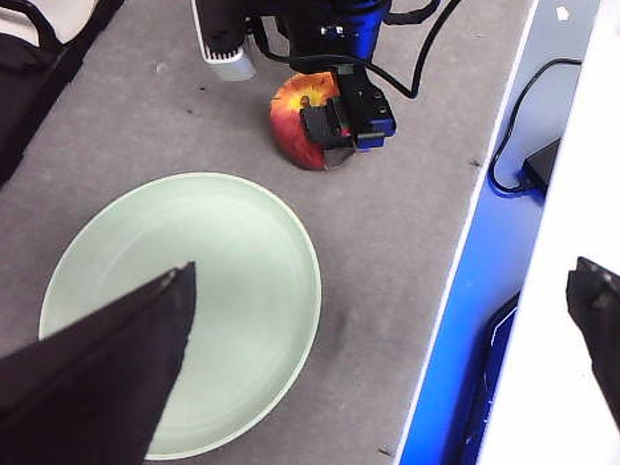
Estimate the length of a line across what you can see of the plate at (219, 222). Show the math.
True span ≈ 19.8 cm
Edge pixels: (108, 207), (278, 400)
Span in the image = √((278 − 108)² + (400 − 207)²) = 257 px
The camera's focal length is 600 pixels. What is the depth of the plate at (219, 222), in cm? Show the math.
Distance from the camera = focal length × true span ÷ span in the image = 600 × 19.8 ÷ 257 = 46.2 cm
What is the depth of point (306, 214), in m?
0.48
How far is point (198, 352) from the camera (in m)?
0.43
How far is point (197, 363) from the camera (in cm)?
43.2
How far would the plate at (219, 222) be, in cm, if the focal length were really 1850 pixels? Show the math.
Distance from the camera = focal length × true span ÷ span in the image = 1850 × 19.8 ÷ 257 = 142.5 cm
